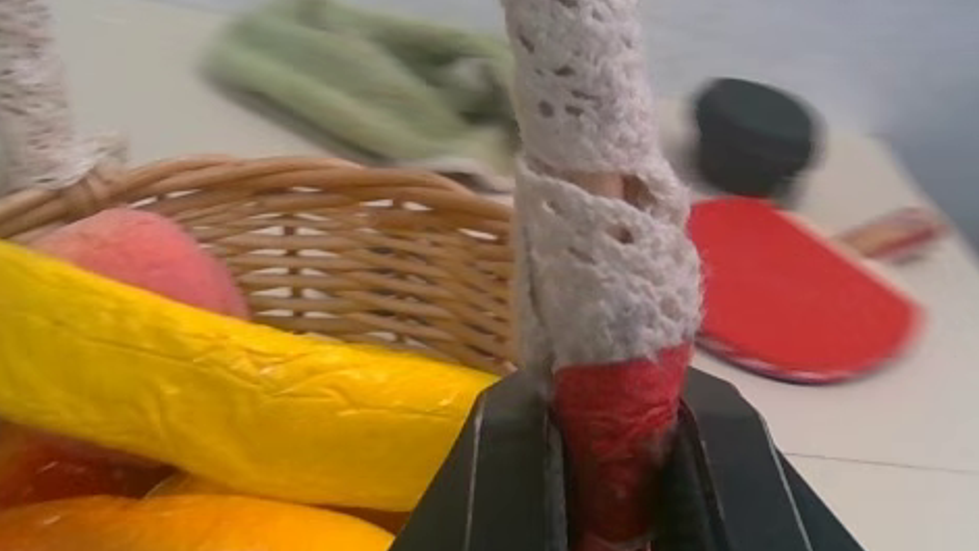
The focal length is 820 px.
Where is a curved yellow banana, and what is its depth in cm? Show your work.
Position in the image: (53, 346)
Edge pixels: (152, 456), (192, 307)
Apparent size = √((192 − 152)² + (456 − 307)²) = 154 px
Actual size ≈ 3.1 cm
Distance = focal length × actual size / apparent size = 820 × 3.1 / 154 = 16.5 cm
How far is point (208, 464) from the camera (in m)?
0.164
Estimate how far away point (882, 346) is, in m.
0.418
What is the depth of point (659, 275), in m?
0.073
